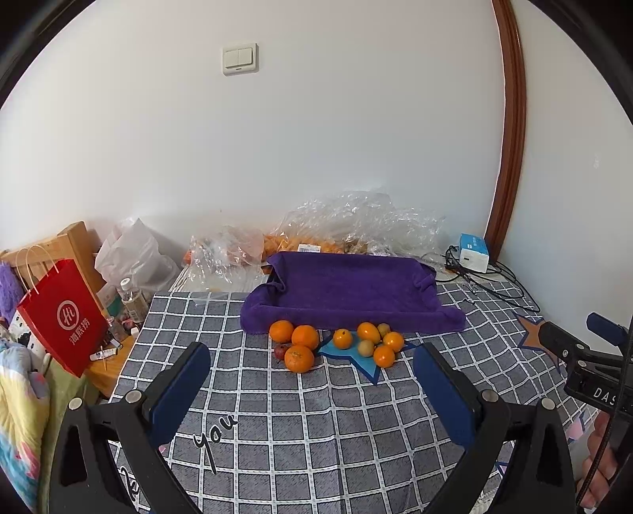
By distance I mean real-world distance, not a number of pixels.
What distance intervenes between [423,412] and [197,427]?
29.5cm

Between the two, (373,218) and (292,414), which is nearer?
(292,414)

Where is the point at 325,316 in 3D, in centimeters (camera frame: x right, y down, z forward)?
(2.1, 6.9, 39.5)

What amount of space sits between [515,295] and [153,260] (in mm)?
984

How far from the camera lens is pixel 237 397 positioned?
289mm

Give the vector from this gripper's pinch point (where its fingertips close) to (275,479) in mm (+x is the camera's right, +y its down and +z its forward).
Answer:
(-42, 195, 68)

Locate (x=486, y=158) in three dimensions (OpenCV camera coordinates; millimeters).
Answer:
(544, -364, 559)

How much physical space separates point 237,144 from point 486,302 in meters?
0.724

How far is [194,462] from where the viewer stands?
0.202m

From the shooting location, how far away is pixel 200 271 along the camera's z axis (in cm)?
48.4

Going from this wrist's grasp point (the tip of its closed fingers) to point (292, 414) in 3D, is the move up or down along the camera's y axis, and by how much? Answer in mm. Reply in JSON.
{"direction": "down", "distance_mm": 141}

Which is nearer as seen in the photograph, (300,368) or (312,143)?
(300,368)

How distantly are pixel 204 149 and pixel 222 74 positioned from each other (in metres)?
0.213

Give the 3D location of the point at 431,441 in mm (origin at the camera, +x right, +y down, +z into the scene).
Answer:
(148, 211, 226)

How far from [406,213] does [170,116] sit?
0.699 meters

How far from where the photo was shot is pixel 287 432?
9.80 inches

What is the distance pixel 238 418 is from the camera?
0.257 metres

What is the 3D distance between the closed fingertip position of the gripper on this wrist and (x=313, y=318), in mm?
269

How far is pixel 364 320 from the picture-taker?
1.290ft

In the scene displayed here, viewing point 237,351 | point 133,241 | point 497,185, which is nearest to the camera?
point 237,351

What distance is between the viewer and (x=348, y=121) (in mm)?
527

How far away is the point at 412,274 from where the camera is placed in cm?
53.0

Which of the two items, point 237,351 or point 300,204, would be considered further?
point 300,204

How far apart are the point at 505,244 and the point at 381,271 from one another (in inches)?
20.16

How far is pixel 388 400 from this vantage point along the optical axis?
11.29 inches

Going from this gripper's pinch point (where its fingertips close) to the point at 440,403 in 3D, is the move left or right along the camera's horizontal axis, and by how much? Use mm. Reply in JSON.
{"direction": "right", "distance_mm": 50}

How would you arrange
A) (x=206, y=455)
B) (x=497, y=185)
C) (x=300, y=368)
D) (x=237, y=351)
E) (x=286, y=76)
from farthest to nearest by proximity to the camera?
(x=497, y=185) > (x=286, y=76) > (x=237, y=351) > (x=300, y=368) > (x=206, y=455)
